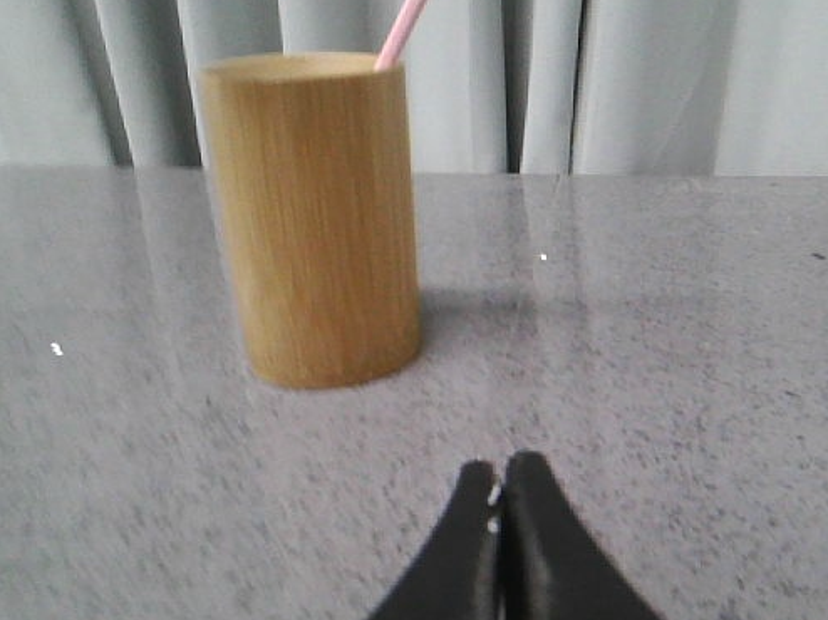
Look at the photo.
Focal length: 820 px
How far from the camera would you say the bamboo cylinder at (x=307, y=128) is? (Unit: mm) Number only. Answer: 308
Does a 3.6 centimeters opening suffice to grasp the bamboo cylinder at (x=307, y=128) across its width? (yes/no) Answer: No
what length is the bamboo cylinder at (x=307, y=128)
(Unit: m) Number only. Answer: 0.147
